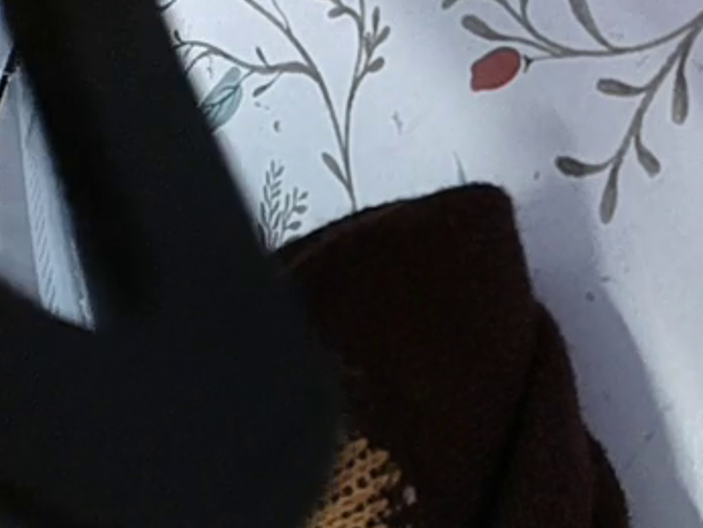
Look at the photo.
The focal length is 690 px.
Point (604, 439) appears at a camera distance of 0.09 meters.
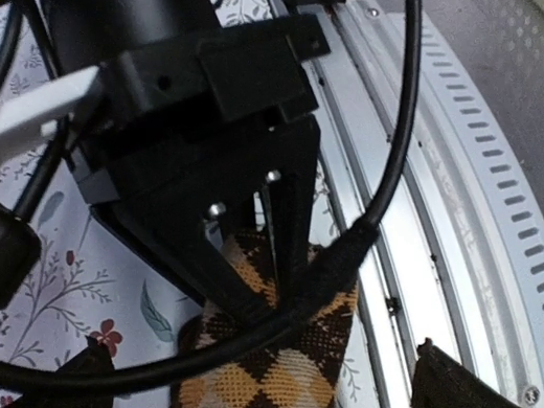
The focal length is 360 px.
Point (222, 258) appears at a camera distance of 0.10 meters.
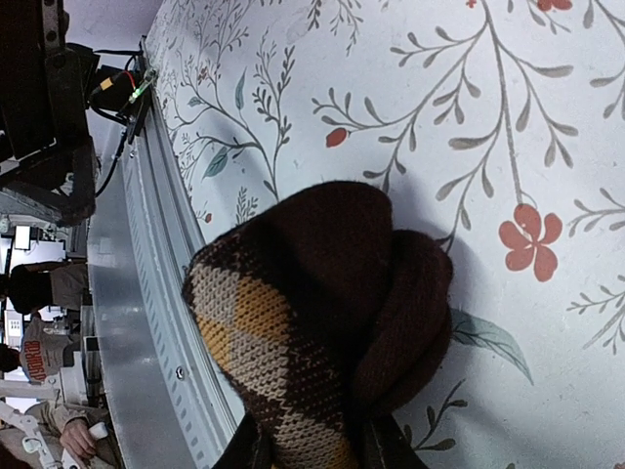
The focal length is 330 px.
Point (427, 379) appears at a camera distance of 0.07 meters.
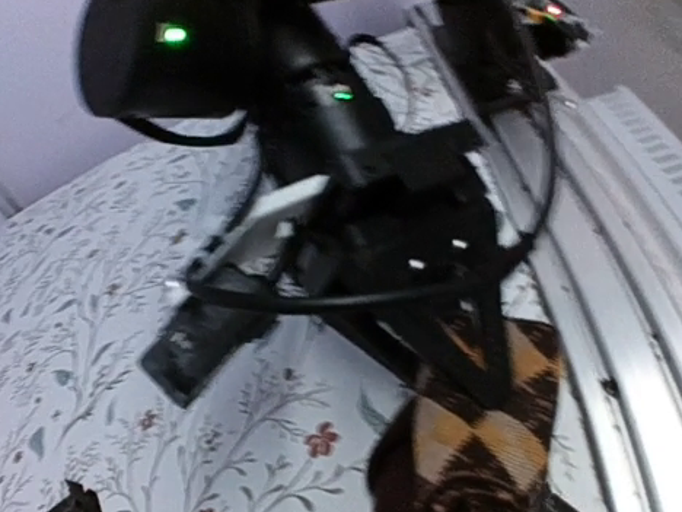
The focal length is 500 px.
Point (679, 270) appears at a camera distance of 0.21 meters.
